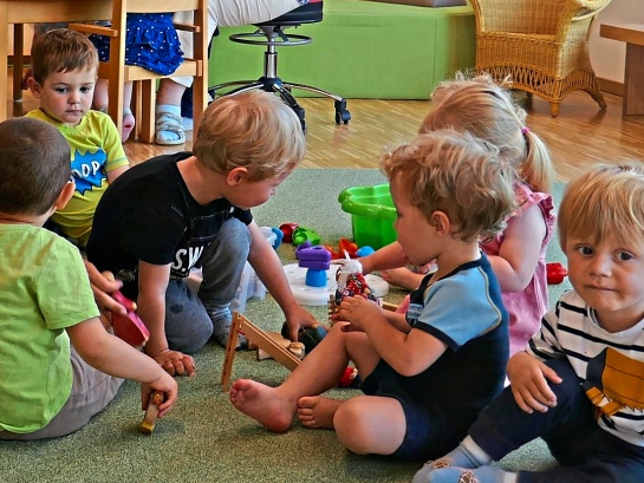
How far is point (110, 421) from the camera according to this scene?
85.3 inches

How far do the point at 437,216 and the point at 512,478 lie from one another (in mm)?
387

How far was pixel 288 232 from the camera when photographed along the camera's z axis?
3.40 m

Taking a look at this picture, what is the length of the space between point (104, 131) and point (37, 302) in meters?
1.07

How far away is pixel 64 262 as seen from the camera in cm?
193

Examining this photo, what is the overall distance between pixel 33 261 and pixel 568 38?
14.1ft

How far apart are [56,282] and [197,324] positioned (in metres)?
0.60

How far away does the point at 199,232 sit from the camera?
7.51 feet

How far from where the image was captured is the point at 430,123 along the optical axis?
237cm

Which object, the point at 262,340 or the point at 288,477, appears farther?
the point at 262,340

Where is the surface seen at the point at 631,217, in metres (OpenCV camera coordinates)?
(0.40, -0.03, 1.71)

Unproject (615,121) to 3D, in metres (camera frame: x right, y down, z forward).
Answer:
(1.29, -0.53, 5.74)

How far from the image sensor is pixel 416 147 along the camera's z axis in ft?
6.31

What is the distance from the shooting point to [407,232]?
1.93 m

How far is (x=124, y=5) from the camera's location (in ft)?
13.8

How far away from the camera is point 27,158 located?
1.94 m

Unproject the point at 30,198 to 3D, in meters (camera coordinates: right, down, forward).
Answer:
(-0.44, -0.06, 1.96)

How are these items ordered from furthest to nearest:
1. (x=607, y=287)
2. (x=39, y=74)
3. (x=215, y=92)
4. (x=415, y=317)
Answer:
1. (x=215, y=92)
2. (x=39, y=74)
3. (x=415, y=317)
4. (x=607, y=287)

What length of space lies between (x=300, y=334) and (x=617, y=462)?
78 cm

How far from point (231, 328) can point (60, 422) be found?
1.37 feet

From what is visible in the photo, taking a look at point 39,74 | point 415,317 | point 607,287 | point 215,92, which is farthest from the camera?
point 215,92

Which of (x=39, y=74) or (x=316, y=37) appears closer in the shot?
(x=39, y=74)

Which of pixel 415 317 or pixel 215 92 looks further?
pixel 215 92
